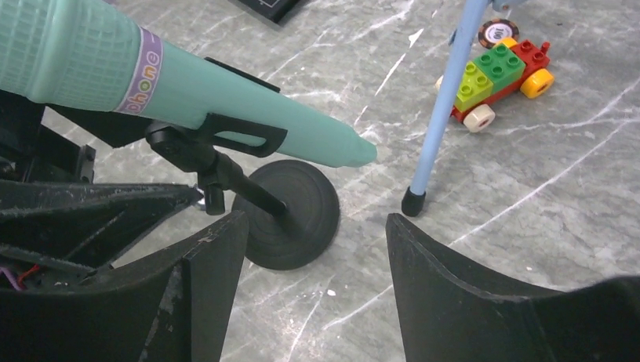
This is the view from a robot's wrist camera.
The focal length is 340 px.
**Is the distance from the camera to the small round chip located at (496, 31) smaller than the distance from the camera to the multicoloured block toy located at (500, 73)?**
no

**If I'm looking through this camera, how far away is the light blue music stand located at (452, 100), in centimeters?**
Approximately 24.8 cm.

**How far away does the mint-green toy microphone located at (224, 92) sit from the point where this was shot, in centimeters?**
Around 15.6 cm.

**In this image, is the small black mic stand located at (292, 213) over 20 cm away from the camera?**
yes

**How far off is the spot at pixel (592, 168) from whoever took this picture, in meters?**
0.291 m or so.

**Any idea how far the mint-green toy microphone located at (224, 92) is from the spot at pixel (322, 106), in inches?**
About 9.6 in, straight-line.

